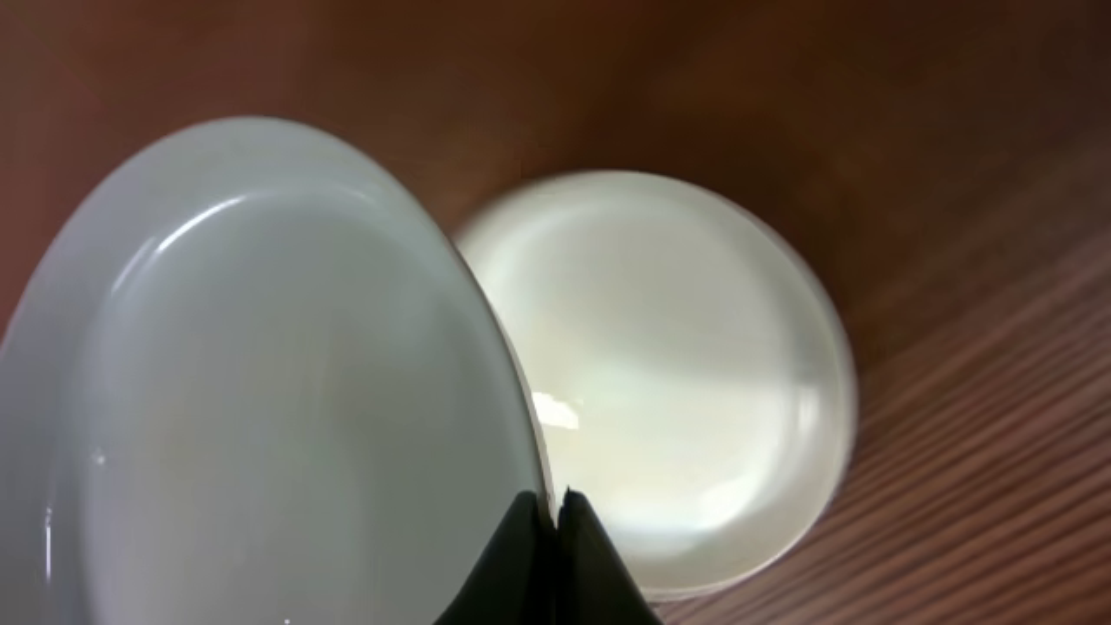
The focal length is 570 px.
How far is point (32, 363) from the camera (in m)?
0.14
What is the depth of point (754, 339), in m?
0.23
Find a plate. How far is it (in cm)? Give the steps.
Position in the image: (662, 302)
Edge pixels: (603, 172), (762, 566)
Span in the image = √((762 − 603)² + (566 − 172)²) = 425 px
Real span ≈ 18.5 cm
Depth = focal length × real span / span in the image = 570 × 18.5 / 425 = 24.8 cm
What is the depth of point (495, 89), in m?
0.26
